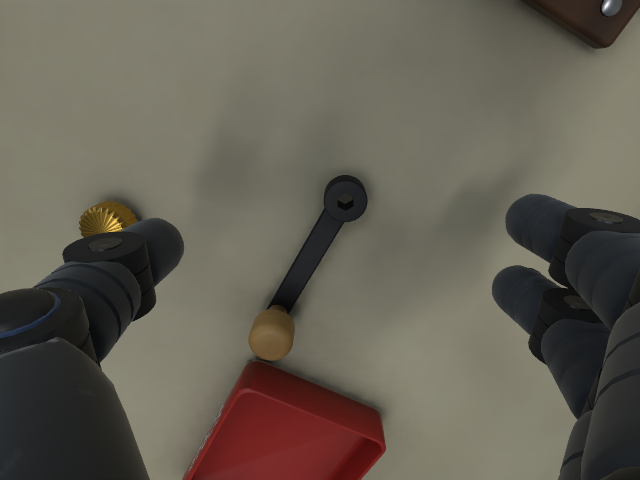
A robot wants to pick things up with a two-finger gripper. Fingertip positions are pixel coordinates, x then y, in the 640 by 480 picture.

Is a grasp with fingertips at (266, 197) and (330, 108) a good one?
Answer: No

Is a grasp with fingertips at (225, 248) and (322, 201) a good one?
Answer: No

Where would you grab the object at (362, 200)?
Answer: [[305, 199], [387, 192]]

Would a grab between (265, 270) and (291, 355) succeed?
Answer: Yes

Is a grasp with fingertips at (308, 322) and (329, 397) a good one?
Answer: No

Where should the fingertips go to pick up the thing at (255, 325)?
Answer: [[239, 307], [313, 323]]

